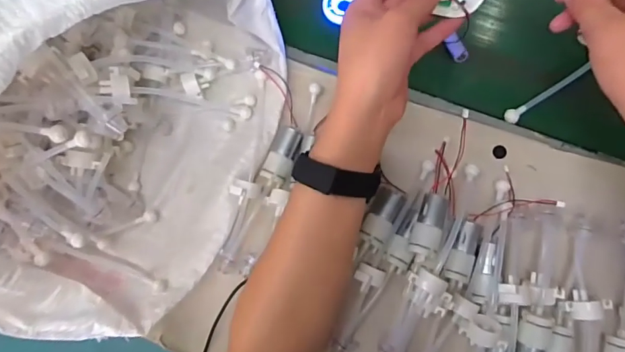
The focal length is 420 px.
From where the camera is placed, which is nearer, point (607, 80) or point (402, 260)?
point (607, 80)

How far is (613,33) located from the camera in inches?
12.01

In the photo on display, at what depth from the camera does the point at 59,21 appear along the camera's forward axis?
0.275 meters

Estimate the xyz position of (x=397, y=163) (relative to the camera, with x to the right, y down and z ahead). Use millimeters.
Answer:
(88, -12, 438)

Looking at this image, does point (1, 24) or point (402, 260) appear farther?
point (402, 260)

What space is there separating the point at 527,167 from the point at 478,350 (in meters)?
0.183

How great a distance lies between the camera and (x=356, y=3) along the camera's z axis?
0.339m

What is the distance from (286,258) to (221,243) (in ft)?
0.386

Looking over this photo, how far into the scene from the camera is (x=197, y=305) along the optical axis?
1.468 ft

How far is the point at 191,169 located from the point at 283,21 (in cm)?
23.4

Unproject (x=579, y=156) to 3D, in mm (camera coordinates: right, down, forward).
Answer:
(264, -19, 423)

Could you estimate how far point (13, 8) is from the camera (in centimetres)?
28.4

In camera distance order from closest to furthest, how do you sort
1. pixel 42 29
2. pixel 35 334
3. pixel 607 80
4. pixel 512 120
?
pixel 42 29 → pixel 607 80 → pixel 35 334 → pixel 512 120

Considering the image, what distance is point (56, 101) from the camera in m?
0.361

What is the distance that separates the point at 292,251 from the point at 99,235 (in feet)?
0.727

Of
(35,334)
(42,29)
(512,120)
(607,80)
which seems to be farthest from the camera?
(512,120)

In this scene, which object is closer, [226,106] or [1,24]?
[1,24]

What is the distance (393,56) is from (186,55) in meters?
0.254

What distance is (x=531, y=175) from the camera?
0.424 meters

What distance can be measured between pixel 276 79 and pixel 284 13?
16.2 cm

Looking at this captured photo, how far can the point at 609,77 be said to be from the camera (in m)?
0.313

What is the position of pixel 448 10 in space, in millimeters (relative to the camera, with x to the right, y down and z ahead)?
(113, -138, 358)

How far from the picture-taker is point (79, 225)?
423mm
